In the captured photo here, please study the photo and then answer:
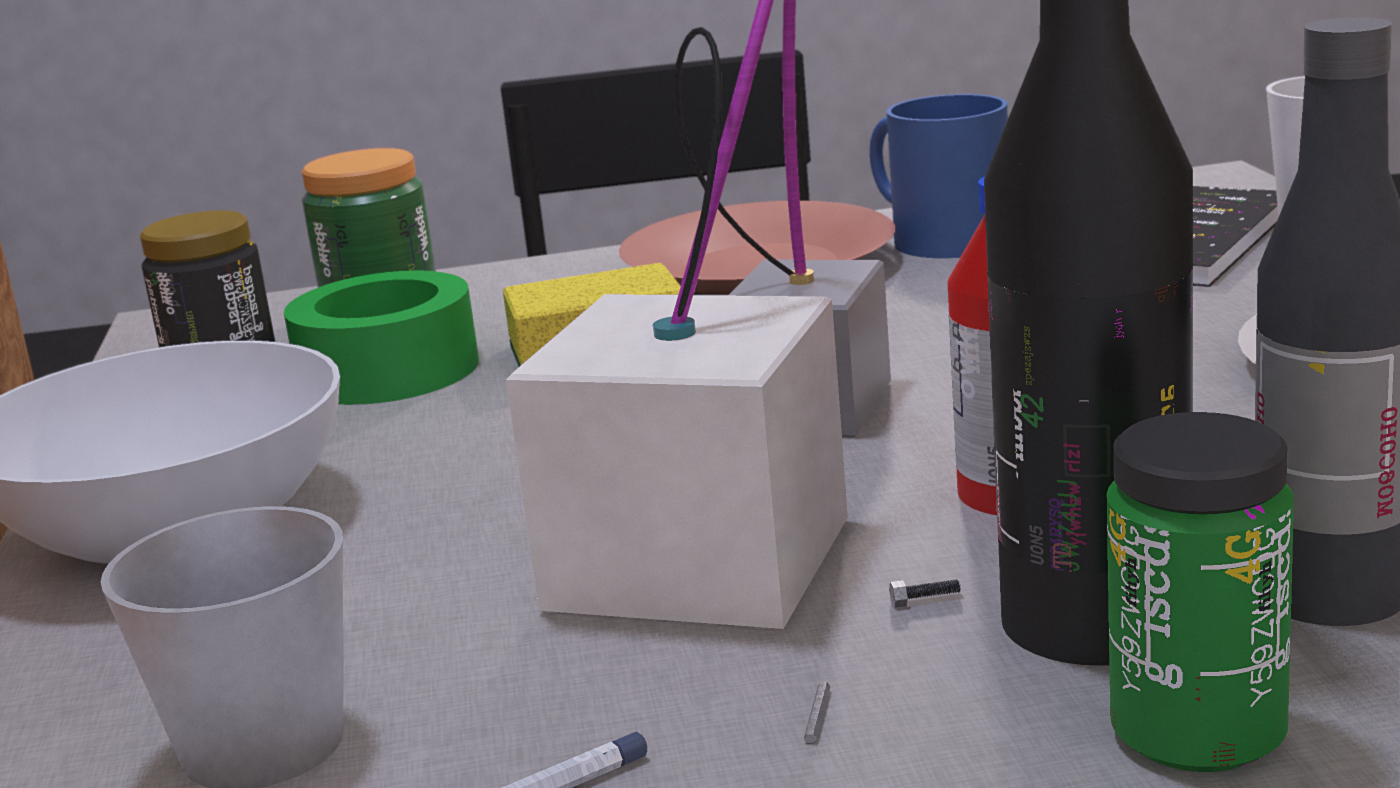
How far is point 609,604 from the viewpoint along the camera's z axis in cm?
75.7

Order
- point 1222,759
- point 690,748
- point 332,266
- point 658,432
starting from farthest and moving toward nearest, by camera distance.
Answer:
point 332,266, point 658,432, point 690,748, point 1222,759

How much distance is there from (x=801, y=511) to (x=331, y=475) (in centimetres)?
30.8

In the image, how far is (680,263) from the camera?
124.2 cm

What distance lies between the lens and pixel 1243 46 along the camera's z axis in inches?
178.98

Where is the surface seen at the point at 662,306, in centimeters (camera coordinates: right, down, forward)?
(-1.7, -4.0, 80.0)

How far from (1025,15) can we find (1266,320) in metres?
3.953

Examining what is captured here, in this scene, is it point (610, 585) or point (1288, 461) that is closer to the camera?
point (1288, 461)

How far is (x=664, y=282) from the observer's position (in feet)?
3.557

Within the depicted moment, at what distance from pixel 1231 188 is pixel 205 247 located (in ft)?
2.318

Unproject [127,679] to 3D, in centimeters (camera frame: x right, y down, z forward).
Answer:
(-24.4, 12.2, 75.2)

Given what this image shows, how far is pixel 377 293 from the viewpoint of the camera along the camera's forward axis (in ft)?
3.675

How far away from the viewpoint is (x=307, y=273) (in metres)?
4.537

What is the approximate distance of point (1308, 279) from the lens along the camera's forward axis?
65.5 cm

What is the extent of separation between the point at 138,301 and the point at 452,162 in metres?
0.886

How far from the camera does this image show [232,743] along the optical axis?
65.0 cm
